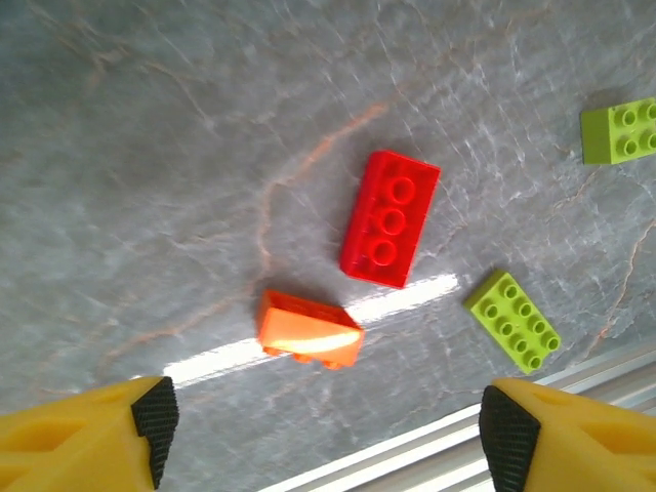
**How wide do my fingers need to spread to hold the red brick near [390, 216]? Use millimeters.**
37

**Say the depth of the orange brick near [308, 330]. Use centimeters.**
18.8

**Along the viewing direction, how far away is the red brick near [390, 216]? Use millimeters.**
200

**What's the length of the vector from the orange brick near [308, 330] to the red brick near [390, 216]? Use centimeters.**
6.8

